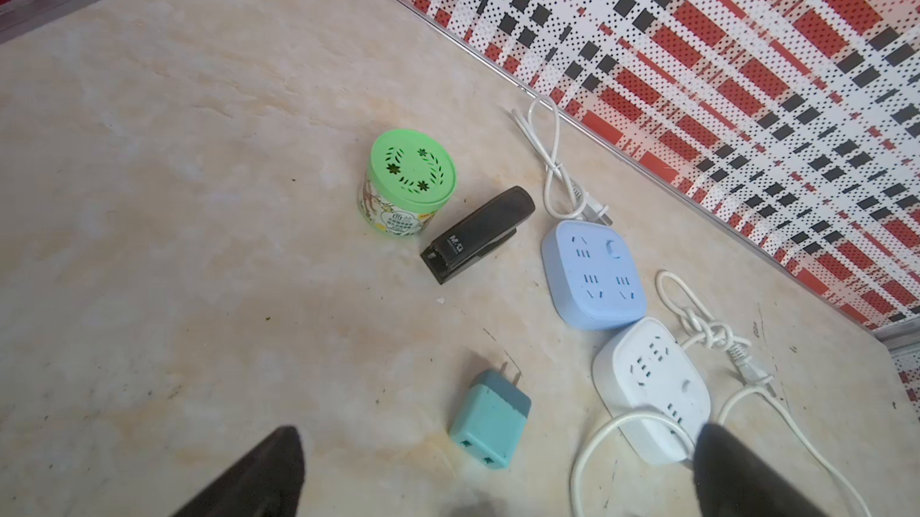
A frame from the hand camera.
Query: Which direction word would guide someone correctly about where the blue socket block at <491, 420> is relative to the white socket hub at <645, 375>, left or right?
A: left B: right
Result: A
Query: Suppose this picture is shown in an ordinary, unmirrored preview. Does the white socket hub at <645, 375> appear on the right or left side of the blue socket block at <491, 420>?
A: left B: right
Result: B
